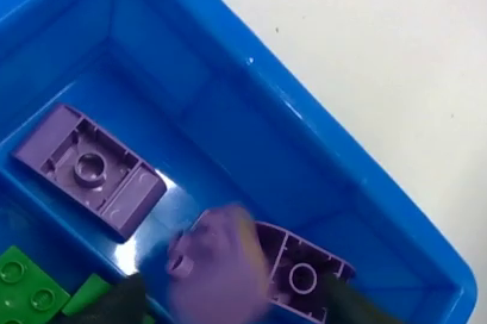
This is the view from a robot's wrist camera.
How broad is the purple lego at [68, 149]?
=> 30 mm
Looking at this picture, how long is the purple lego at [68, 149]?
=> 58 mm
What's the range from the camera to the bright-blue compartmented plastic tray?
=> 198 mm
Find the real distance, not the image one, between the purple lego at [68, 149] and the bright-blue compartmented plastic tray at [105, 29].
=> 54 mm
